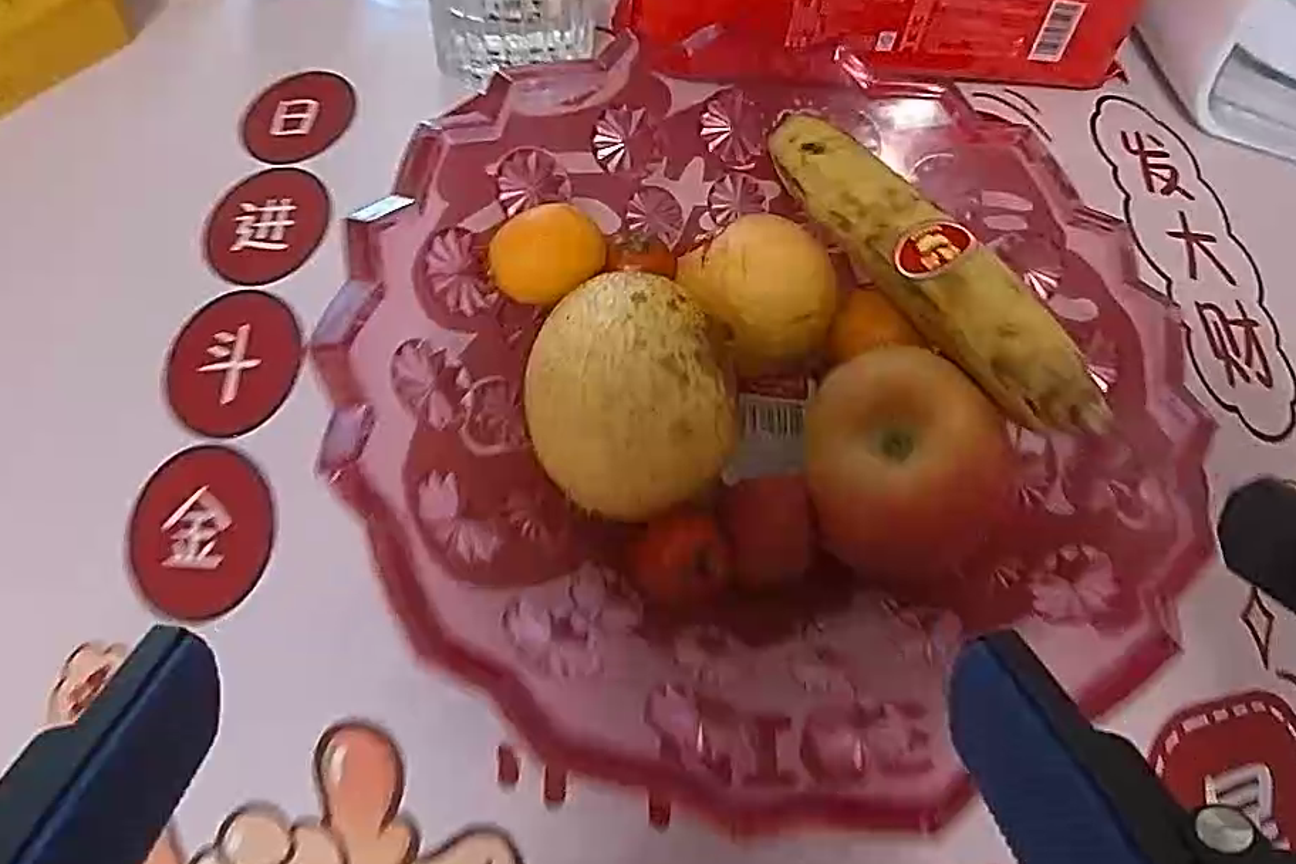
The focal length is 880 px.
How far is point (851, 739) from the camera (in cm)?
21.0
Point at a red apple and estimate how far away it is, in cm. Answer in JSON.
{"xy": [905, 449], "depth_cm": 22.8}
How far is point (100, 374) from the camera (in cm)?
29.6
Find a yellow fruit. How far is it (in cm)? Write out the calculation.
Position in the image: (630, 398)
Endpoints: (586, 281), (665, 511)
Span in pixels = √((665 - 586)² + (511 - 281)²) = 243 px
Real span ≈ 6.7 cm
Distance = focal length · real span / span in pixels = 880 · 6.7 / 243 = 24.3 cm
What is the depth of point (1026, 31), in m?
0.363
